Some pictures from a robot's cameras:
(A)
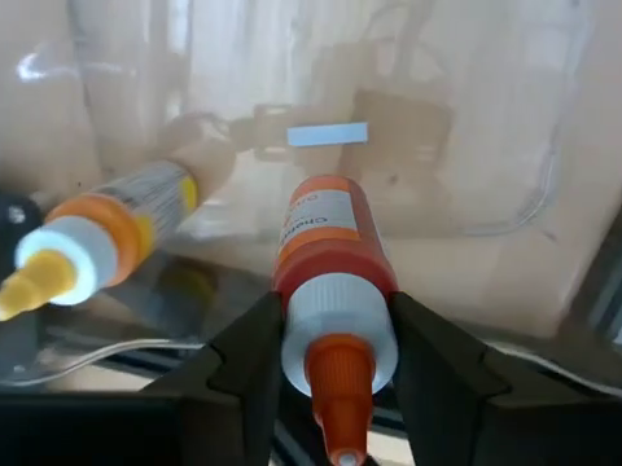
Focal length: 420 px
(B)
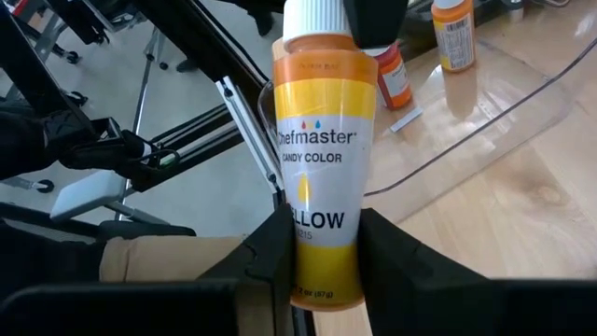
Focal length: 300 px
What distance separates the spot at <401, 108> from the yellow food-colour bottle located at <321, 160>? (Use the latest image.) Roughly 29.1 cm in a straight line.
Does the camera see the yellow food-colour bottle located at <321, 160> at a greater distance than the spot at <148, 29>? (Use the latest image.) no
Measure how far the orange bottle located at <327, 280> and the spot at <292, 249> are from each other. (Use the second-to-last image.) Around 2.2 cm.
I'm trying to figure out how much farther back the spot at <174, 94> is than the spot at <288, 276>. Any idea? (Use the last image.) Roughly 231.9 cm farther from the camera.
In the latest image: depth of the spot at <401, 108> Around 34.6 cm.
